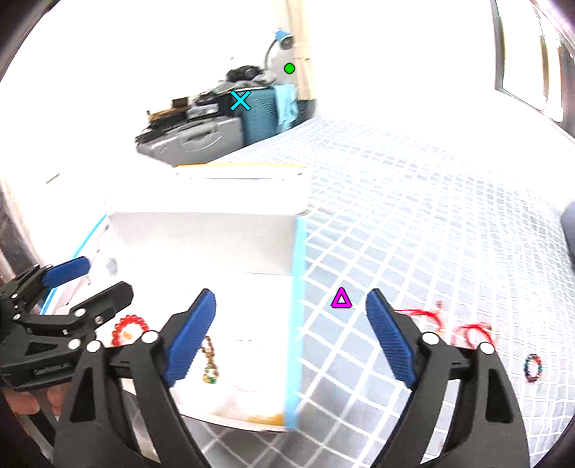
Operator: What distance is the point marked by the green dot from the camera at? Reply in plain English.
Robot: Judging by eye, the point marked by the green dot is 102.9 centimeters from the camera.
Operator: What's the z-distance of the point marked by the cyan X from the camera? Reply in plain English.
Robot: The range from the camera to the point marked by the cyan X is 86.7 centimeters.
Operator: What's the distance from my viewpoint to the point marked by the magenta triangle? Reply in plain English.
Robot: In camera coordinates, the point marked by the magenta triangle has a depth of 31.6 centimeters.
